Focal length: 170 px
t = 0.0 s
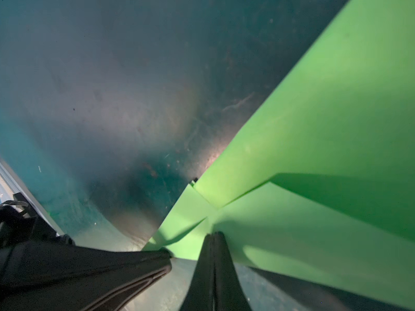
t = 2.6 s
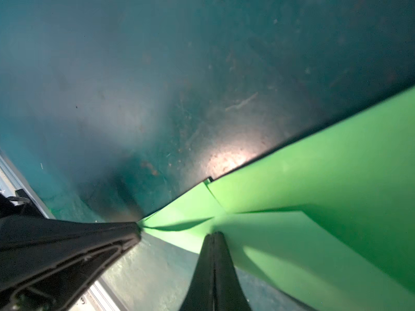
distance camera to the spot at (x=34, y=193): 12 inches
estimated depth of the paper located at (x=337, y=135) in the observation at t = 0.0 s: 2 inches
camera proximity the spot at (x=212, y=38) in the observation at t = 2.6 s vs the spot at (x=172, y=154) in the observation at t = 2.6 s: the spot at (x=212, y=38) in the observation at t = 2.6 s
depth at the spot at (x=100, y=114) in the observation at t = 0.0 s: 5 inches
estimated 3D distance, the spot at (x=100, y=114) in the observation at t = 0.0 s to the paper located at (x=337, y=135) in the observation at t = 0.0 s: 6 inches
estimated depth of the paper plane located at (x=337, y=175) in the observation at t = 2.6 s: 2 inches
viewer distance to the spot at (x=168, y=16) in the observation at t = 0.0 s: 3 inches
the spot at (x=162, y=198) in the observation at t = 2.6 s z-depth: 5 inches
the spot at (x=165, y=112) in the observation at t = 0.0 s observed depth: 4 inches
